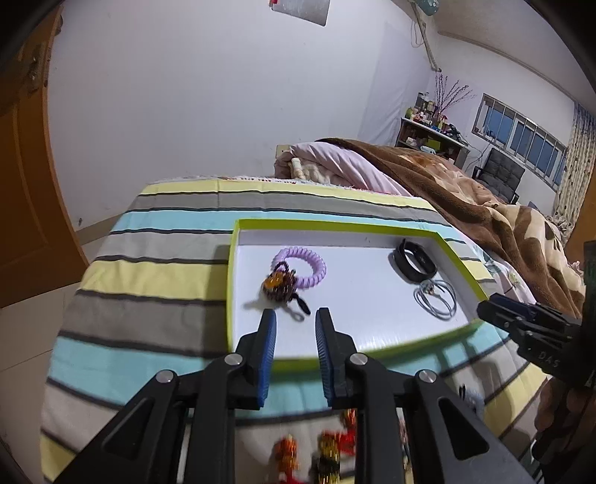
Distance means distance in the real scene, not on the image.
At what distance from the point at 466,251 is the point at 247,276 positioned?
37.6 cm

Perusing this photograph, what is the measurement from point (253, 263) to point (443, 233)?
1.125ft

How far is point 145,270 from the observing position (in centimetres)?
19.6

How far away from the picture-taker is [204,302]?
18.6 cm

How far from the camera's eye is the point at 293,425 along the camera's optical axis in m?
0.123

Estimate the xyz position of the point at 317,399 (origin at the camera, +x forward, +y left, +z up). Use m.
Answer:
(0.140, -0.017, -0.102)

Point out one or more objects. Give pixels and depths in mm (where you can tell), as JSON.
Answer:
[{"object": "brown beaded charm", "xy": [277, 286], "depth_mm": 184}, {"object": "black wristband", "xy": [413, 262]}, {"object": "purple spiral hair tie", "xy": [314, 263]}]

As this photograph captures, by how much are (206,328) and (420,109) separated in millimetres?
2790

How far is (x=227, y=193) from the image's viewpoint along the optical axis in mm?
334

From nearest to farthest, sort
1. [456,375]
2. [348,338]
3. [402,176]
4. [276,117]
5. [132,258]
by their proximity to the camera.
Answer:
[348,338], [456,375], [132,258], [402,176], [276,117]

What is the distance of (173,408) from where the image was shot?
0.178 feet

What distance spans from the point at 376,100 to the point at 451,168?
2.898 feet

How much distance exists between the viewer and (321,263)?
0.770 ft

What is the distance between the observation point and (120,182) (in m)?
0.857

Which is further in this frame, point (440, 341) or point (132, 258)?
point (132, 258)

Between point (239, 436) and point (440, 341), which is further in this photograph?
point (440, 341)

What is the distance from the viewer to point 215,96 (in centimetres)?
89.5

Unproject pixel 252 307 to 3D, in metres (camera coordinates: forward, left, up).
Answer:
(0.191, 0.035, -0.044)
